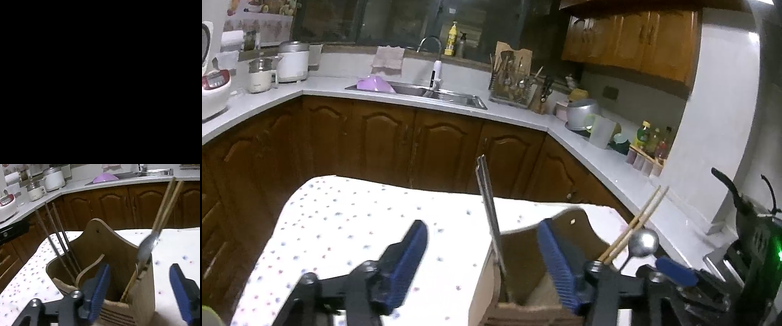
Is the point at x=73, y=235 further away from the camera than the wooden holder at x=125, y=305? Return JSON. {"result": true}
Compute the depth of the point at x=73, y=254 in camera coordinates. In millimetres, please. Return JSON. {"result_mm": 249}
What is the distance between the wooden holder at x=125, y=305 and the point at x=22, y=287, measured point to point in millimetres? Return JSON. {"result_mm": 376}
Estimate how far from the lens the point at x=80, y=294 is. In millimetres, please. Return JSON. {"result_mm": 86}
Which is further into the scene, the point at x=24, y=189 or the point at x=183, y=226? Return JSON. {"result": "point at x=24, y=189"}
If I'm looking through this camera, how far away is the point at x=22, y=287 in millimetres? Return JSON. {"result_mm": 401}
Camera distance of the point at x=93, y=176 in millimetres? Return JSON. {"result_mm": 1733}
